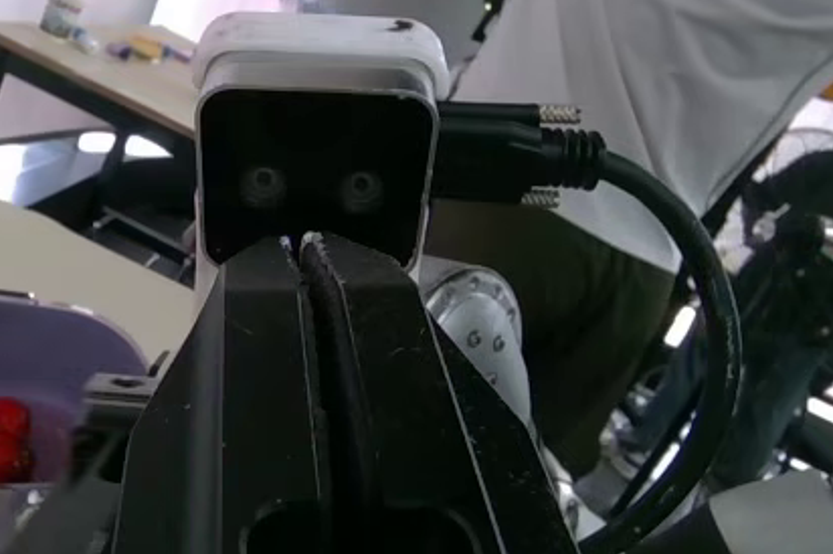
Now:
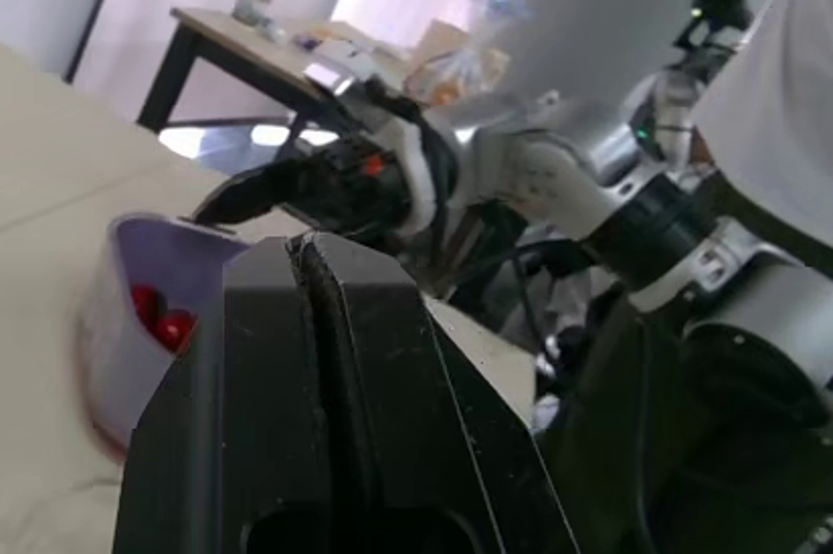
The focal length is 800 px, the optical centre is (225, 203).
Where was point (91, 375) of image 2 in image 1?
out of view
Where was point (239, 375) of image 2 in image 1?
on the gripper
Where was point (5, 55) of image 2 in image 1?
out of view
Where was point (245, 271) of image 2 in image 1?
on the gripper
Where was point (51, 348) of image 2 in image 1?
out of view
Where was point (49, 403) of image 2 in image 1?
out of view
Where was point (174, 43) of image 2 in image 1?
out of view
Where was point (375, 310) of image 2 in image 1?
on the gripper
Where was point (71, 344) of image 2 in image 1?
out of view
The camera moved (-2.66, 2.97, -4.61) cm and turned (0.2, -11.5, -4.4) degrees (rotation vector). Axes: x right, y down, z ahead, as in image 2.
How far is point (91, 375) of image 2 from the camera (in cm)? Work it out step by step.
Same point in image 1: out of view, so can't triangulate
Depth ~ 39.8 cm
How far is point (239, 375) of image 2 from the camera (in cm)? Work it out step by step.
Same point in image 1: it moves with the camera, so can't triangulate
Depth ~ 6.5 cm
